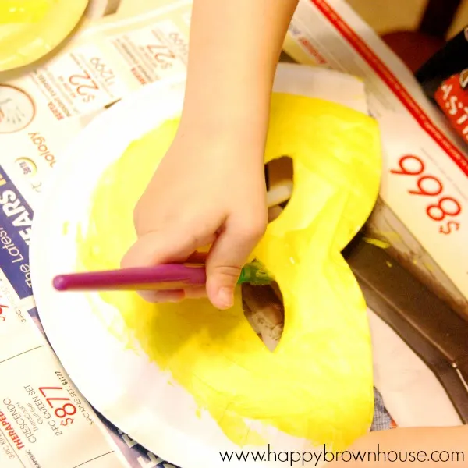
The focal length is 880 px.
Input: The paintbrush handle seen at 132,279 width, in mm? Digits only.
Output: 10
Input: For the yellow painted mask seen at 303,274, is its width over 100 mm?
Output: Yes
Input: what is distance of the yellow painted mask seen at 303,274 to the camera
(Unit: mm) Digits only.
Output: 524
